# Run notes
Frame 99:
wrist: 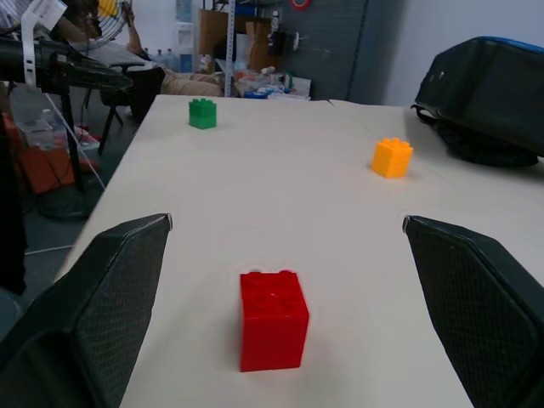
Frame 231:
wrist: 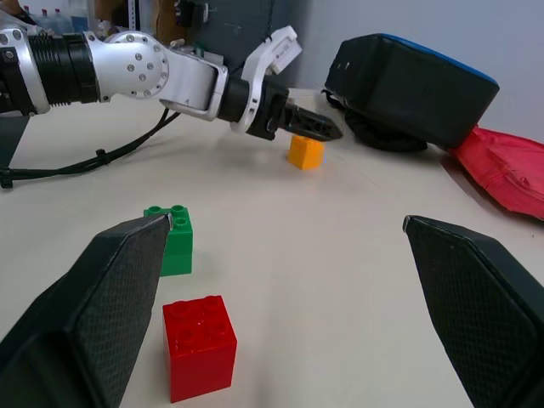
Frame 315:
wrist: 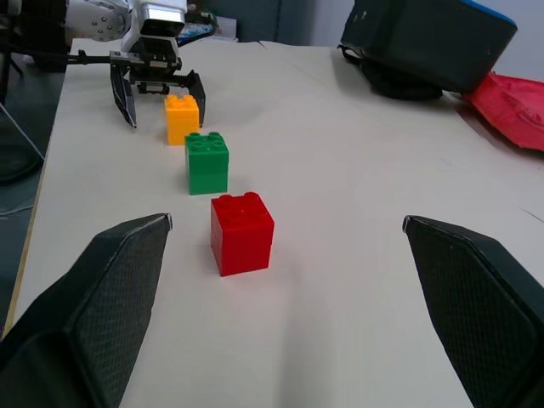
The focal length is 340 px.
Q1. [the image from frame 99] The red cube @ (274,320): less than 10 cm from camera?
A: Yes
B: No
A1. B

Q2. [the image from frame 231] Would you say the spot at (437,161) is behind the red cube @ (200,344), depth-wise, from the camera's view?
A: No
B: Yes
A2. B

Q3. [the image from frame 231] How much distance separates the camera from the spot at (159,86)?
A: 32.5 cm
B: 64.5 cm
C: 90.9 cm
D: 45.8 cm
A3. A

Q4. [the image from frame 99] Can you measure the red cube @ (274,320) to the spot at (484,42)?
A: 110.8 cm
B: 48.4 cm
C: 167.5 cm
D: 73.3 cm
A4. B

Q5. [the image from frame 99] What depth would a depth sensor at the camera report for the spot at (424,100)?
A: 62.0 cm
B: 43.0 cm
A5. A

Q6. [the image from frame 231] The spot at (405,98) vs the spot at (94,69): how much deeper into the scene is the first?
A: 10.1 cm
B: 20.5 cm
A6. B

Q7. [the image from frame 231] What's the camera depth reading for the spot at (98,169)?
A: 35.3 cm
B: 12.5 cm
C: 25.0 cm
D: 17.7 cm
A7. A

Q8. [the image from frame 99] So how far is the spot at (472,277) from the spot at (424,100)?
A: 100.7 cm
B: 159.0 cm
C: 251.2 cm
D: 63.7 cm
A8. D

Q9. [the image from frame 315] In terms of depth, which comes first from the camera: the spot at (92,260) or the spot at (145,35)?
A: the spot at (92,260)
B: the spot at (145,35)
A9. A

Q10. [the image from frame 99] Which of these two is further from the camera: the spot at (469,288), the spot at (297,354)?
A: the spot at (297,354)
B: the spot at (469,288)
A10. A

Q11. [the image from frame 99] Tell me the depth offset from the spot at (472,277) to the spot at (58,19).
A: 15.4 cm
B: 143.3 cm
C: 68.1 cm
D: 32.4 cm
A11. D

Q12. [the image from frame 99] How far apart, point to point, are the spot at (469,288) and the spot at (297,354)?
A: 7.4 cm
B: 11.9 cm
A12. B

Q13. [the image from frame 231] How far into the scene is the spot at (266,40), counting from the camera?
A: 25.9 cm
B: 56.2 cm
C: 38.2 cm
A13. C

